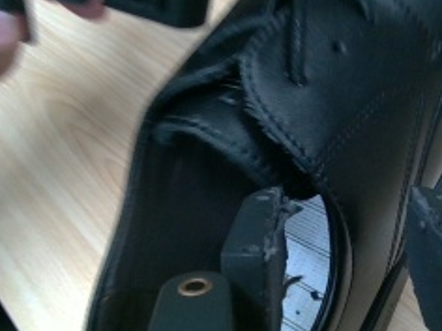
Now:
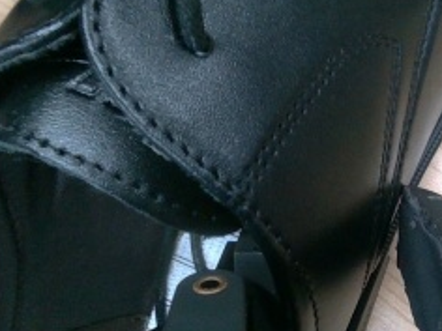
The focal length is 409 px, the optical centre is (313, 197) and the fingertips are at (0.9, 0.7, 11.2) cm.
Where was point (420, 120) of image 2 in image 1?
[437, 150]
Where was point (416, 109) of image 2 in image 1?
[433, 140]
